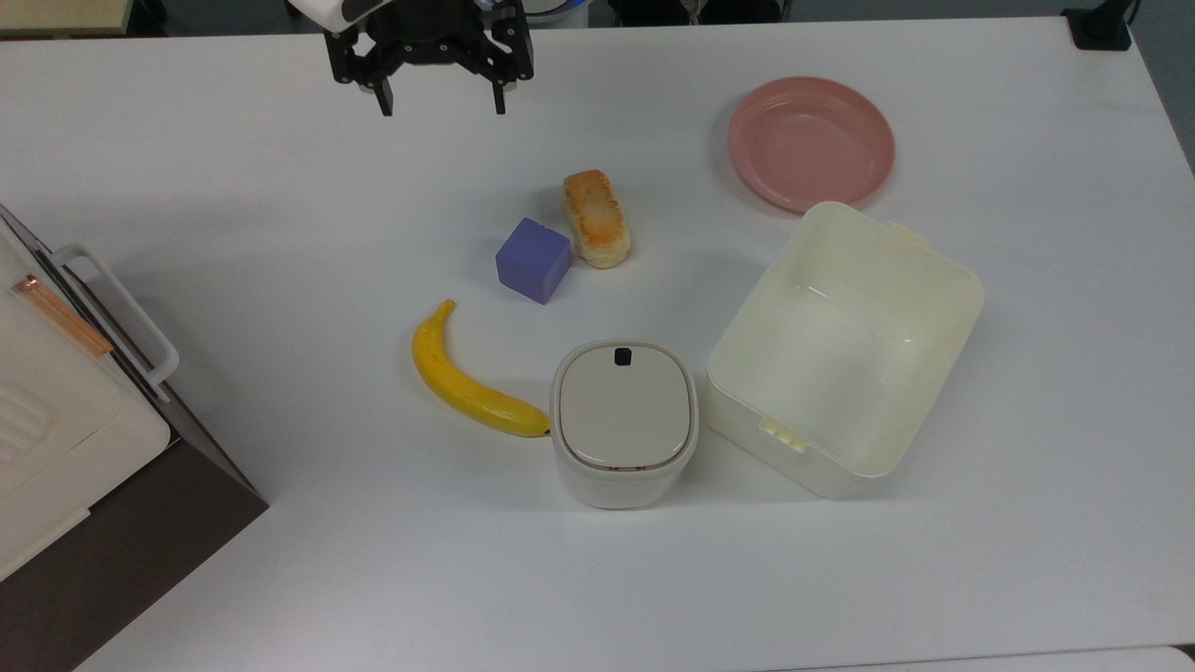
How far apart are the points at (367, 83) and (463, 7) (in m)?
0.119
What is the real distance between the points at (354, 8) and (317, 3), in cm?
2.2
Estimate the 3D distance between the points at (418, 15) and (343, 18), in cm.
6.6
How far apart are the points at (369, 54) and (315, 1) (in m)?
0.163
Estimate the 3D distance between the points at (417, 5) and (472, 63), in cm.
8.6
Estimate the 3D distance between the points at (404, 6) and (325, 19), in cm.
6.9
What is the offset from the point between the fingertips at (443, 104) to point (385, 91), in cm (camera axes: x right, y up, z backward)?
-4.3, 0.4, 2.4
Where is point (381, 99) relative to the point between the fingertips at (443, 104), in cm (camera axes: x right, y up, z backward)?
-4.5, -0.3, 2.5
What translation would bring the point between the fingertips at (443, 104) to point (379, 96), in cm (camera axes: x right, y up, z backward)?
-4.6, -0.2, 2.8
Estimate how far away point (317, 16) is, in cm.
48.7
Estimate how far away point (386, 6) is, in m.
0.540
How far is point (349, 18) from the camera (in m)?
0.500
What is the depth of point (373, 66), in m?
0.629
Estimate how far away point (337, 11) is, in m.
0.489
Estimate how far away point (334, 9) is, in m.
0.486
